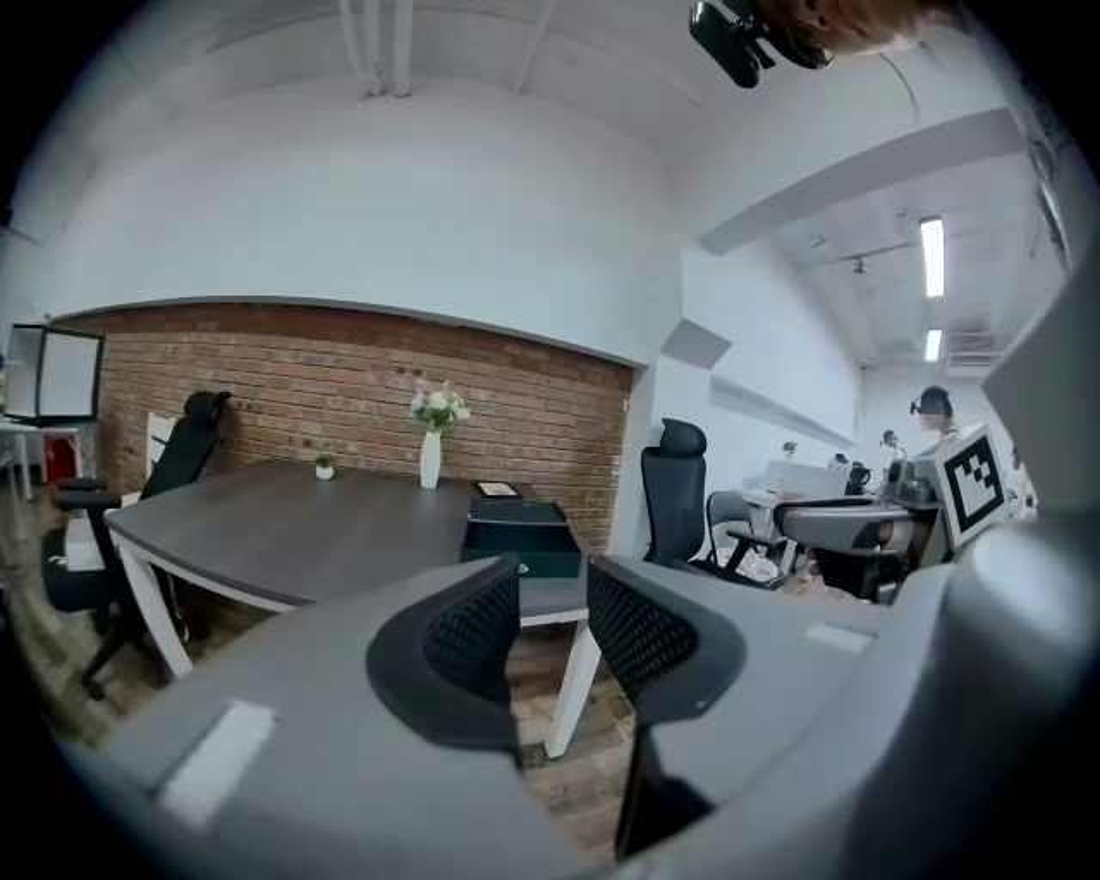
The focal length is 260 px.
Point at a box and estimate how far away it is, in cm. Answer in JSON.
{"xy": [528, 530], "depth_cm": 58.4}
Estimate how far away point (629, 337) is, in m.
1.193
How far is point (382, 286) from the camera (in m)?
0.811
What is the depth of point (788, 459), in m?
1.611
